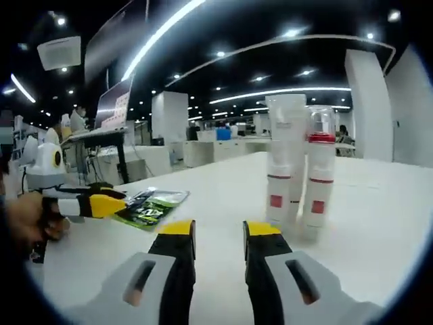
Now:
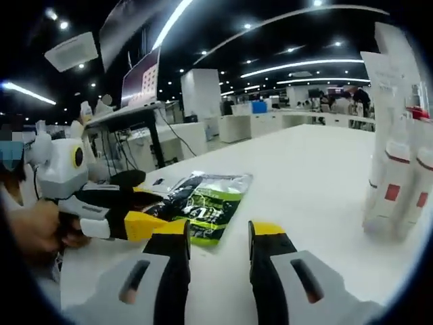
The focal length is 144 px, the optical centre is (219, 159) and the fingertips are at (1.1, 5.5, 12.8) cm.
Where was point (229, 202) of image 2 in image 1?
[168, 207]
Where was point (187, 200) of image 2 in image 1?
[141, 205]
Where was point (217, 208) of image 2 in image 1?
[159, 210]
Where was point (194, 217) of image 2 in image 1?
[143, 214]
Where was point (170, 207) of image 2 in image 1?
[129, 209]
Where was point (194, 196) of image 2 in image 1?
[146, 202]
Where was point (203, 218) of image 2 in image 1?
[149, 215]
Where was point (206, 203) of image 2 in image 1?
[153, 207]
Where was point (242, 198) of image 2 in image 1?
[179, 205]
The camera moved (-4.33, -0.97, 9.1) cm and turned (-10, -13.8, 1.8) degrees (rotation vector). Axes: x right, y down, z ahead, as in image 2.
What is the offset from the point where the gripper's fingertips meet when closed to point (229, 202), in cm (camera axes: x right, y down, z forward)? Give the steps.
Match in image 1: (168, 207)
Lens distortion: too large to triangulate
Estimated depth ≈ 18.0 cm
Right of the camera = (x - centre x) · depth / focal length = (229 - 219) · 18.0 / 144 = 1.2 cm
Down from the camera = (y - centre y) · depth / focal length = (202 - 159) · 18.0 / 144 = 5.4 cm
Offset = (right, down, depth) - fingertips = (1.2, 5.4, 18.0) - (1.1, 5.5, 12.8) = (0.1, -0.1, 5.2) cm
Between the fingers? no
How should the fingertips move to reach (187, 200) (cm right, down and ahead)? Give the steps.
Match in image 1: (141, 205)
Lens distortion: too large to triangulate
Estimated depth ≈ 19.4 cm
Right of the camera ≈ -4.6 cm
Down from the camera ≈ 5.8 cm
Offset = (right, down, depth) - fingertips = (-4.6, 5.8, 19.4) - (1.1, 5.5, 12.8) = (-5.7, 0.3, 6.6) cm
Between the fingers? no
